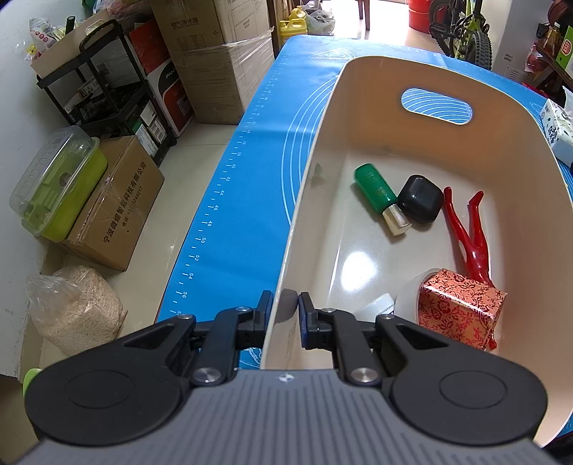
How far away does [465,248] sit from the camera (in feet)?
0.721

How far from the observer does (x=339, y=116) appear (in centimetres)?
20.4

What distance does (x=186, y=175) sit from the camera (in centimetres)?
91.9

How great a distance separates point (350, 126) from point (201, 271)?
0.211 m

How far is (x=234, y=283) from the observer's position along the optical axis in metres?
0.244

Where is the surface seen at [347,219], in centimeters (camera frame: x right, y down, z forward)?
(5.8, -1.5, 25.8)

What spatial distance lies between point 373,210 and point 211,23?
31.33 inches

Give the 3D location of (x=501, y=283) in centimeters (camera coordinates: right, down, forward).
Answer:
(21.3, 4.8, 20.0)

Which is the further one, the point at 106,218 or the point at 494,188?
the point at 106,218

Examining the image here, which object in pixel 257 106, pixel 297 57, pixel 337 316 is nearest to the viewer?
pixel 337 316

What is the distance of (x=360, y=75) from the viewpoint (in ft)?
0.717

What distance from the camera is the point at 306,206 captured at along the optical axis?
14.7 cm

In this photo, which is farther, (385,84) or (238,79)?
(238,79)

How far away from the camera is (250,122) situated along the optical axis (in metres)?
0.348

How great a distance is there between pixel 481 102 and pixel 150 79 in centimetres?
98.9

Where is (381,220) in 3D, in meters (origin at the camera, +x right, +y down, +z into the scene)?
(0.093, -0.014, 0.255)

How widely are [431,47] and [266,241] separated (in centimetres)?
199.0

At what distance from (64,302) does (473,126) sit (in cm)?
94.6

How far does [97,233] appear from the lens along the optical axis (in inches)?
24.71

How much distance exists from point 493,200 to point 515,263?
3.46 inches

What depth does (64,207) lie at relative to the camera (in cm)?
54.1

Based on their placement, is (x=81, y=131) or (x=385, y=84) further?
(x=81, y=131)

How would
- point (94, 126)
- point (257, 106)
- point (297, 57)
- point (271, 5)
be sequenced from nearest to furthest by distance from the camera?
point (257, 106)
point (297, 57)
point (94, 126)
point (271, 5)
